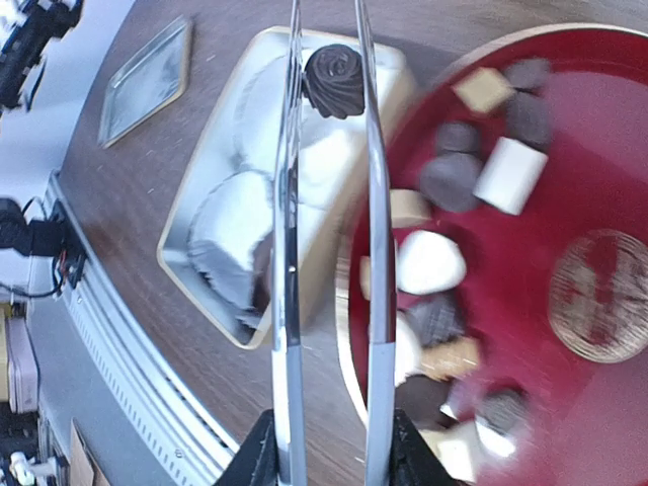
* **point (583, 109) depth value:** 15 centimetres
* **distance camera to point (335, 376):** 22 centimetres
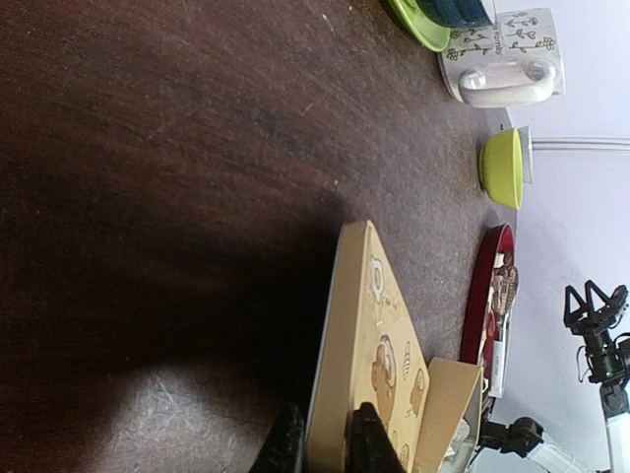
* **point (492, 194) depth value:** 39 centimetres
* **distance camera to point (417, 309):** 26 centimetres
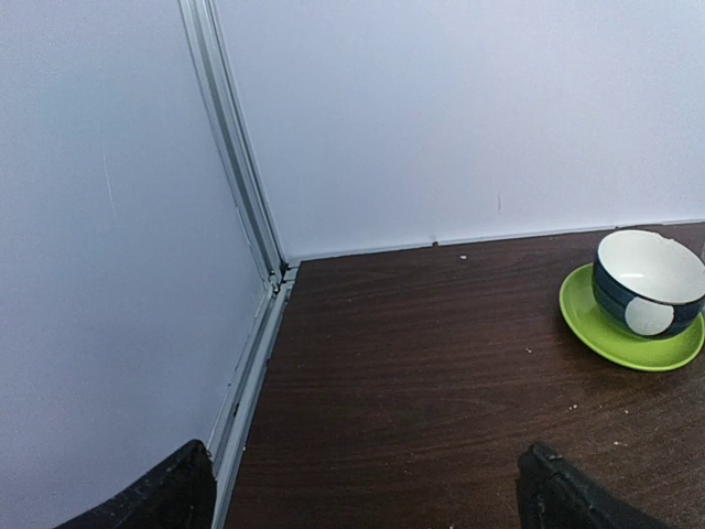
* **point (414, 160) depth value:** 43 centimetres
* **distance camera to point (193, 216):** 33 centimetres
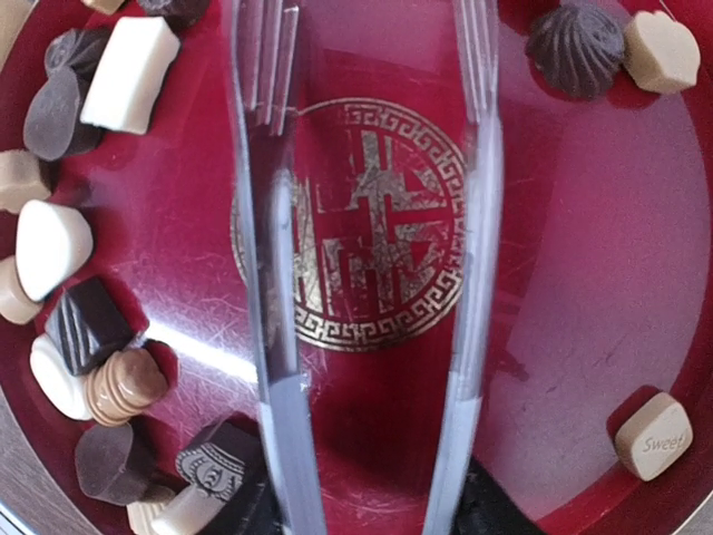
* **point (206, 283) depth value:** 11 centimetres
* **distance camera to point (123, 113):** 9 centimetres
